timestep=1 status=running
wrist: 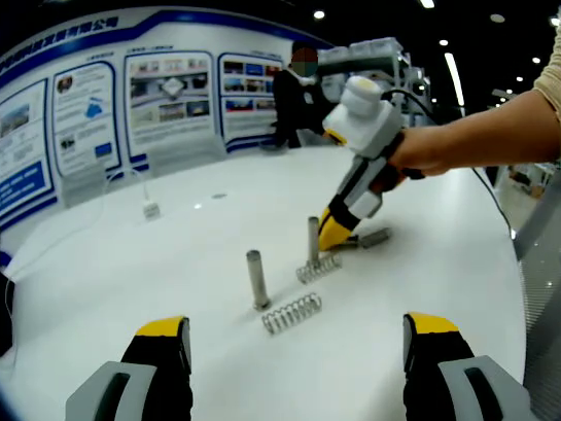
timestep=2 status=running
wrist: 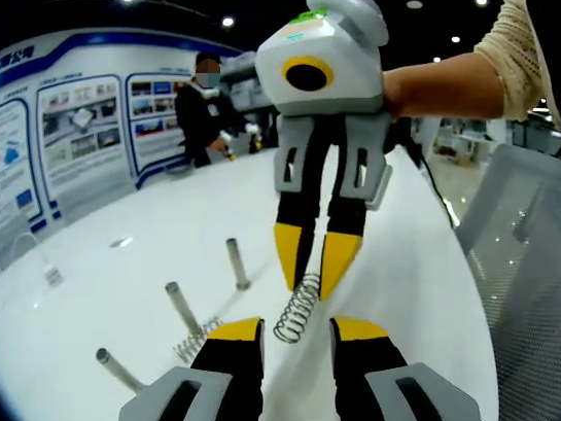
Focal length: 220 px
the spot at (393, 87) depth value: 153 millimetres.
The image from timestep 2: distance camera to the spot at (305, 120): 148 millimetres.
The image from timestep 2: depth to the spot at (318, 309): 183 millimetres.
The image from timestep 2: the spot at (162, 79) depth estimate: 1902 millimetres.
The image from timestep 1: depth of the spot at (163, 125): 1760 millimetres.
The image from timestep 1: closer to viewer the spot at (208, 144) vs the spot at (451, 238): The spot at (451, 238).
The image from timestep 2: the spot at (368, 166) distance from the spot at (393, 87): 97 millimetres.
